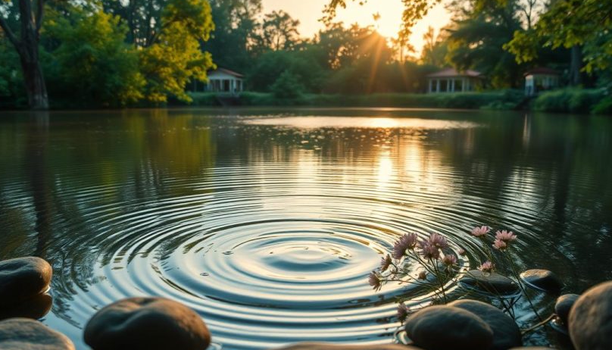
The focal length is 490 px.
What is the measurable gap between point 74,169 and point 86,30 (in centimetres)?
3179

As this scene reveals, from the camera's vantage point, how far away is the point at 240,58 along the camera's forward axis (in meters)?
70.6

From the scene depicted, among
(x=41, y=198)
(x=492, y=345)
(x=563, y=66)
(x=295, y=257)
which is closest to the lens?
(x=492, y=345)

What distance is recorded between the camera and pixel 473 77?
6285 cm

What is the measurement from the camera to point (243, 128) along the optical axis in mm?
18999

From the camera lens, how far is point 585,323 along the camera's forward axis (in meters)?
2.29

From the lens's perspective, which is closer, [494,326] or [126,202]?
[494,326]

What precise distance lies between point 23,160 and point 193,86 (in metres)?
60.0

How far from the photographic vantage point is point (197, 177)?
785 centimetres

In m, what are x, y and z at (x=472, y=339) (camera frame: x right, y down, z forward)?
(0.81, 0.80, 2.39)

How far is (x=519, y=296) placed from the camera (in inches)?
130

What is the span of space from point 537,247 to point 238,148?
346 inches

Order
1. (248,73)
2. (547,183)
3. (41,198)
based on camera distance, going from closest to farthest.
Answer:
(41,198)
(547,183)
(248,73)

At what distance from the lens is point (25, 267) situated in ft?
10.8

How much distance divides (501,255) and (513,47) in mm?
5232

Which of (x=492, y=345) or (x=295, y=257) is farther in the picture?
(x=295, y=257)

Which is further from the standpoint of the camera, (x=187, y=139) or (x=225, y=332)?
(x=187, y=139)

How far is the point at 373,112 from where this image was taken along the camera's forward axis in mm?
37225

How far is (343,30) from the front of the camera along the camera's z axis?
65.0m

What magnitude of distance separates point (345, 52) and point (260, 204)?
61.5 metres

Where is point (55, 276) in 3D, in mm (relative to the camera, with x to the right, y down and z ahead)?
(-1855, 754, 3639)

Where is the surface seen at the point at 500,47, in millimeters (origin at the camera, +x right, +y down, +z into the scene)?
(18974, -12476, 47240)

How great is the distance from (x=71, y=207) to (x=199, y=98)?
48.5 m
